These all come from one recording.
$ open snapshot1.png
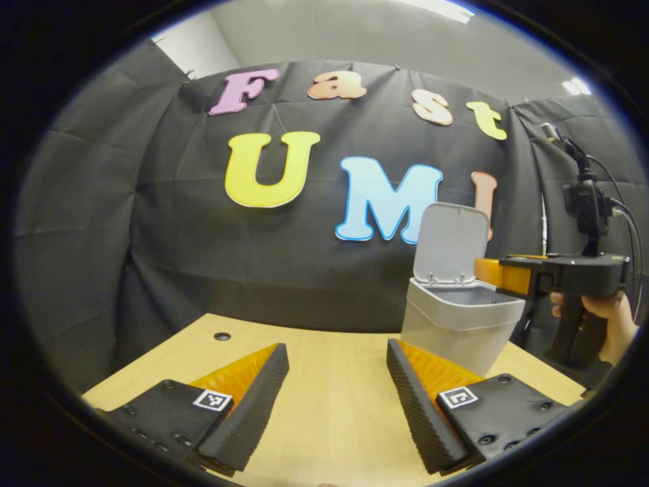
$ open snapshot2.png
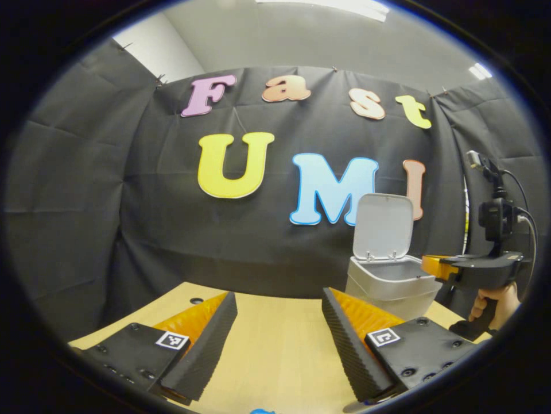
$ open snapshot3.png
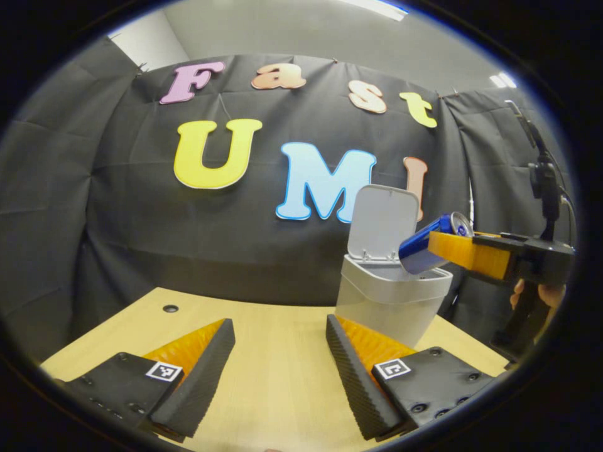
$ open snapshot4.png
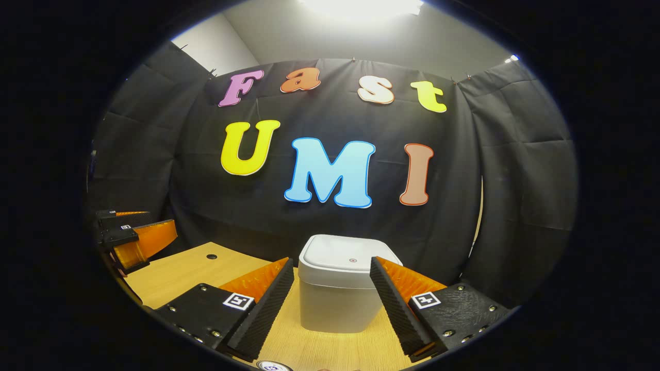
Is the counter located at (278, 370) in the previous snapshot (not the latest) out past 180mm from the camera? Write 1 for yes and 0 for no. 1
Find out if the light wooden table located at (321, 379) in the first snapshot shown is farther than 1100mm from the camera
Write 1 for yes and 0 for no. 0
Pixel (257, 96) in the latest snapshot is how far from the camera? 659mm.
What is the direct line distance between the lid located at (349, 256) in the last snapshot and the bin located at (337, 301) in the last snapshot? 110mm.
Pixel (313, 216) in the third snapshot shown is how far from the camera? 762mm.
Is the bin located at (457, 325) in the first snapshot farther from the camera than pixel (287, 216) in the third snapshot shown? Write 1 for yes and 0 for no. 0
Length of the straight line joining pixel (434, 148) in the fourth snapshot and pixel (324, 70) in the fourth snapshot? 734mm.
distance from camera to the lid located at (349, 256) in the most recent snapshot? 296mm.
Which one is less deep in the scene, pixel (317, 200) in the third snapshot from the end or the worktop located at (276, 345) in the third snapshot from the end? The worktop located at (276, 345) in the third snapshot from the end.
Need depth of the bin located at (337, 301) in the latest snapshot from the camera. 244mm.
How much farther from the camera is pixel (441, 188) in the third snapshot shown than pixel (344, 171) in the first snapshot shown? 165mm.
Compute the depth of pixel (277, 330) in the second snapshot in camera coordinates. 374mm.
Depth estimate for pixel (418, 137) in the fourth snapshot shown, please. 616mm.
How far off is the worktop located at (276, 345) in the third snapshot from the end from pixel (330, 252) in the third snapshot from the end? 377mm.
